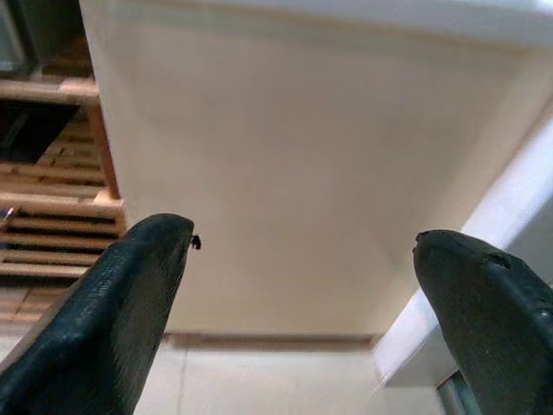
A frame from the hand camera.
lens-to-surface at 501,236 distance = 50 cm
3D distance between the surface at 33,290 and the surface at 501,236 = 97 cm
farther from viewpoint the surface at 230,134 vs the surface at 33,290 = the surface at 33,290
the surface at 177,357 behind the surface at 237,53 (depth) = 47 cm
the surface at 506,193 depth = 48 cm
